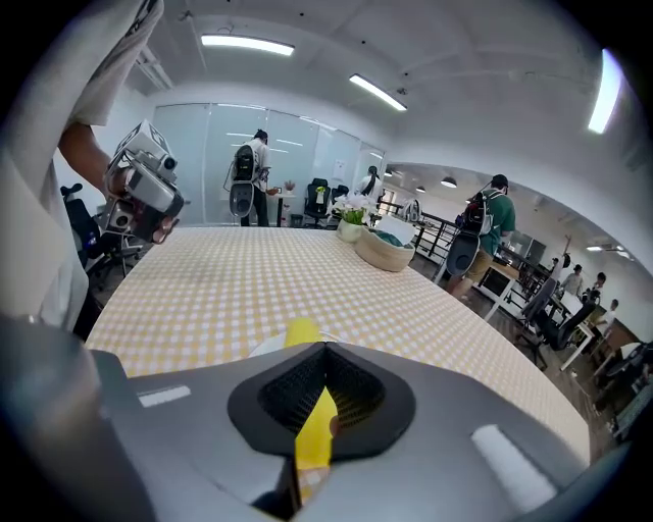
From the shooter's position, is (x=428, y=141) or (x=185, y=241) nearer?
(x=185, y=241)

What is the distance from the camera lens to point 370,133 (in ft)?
10.087

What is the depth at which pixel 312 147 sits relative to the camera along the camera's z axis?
2.790 metres

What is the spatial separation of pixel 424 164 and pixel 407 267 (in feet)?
12.719

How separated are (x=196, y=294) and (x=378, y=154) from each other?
4.700 meters

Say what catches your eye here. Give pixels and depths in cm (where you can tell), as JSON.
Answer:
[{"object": "woven basket", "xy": [387, 250], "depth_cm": 41.7}, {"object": "cob", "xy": [302, 332]}]

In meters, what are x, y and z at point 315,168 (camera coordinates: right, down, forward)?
(-0.235, -2.084, 3.027)

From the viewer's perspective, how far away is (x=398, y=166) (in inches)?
145.86

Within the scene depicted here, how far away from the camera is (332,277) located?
0.360 m

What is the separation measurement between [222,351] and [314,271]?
25.2 centimetres

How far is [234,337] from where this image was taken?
0.572 ft

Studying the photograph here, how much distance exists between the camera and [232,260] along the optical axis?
1.100 feet

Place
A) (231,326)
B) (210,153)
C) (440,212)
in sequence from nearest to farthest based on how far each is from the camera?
(231,326), (210,153), (440,212)

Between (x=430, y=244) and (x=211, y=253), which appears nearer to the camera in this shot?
(x=211, y=253)

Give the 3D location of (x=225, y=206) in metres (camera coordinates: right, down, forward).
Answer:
(-1.899, -1.095, 2.505)

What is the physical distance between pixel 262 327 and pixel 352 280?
230 millimetres

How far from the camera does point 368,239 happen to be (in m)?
0.462

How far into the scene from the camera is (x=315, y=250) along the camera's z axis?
486 mm
